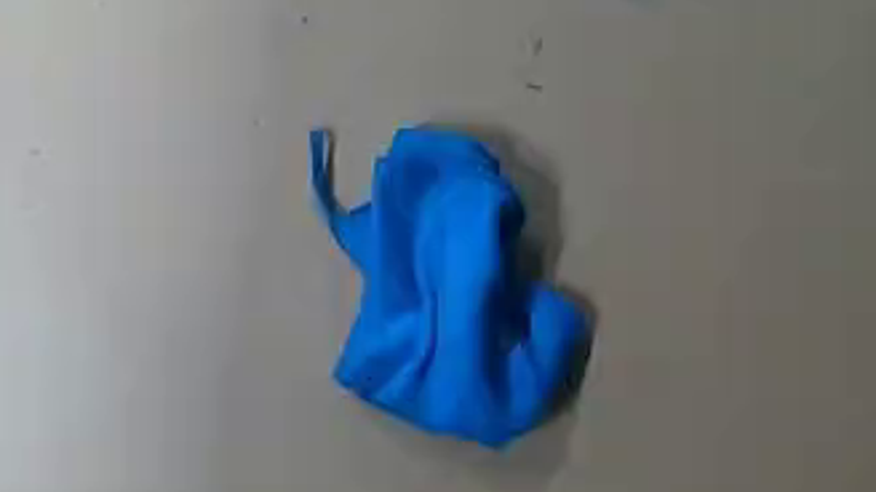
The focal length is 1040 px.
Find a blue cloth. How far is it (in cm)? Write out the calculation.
Position in the image: (452, 306)
Endpoints: (436, 126), (473, 439)
Size in the image = √((473 − 436)² + (439 − 126)²) = 315 px
Real size ≈ 15.6 cm
Depth = focal length × real size / size in the image = 1040 × 15.6 / 315 = 51.5 cm
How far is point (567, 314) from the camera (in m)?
0.52
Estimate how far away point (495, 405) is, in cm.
52.3
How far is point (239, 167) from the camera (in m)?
0.54
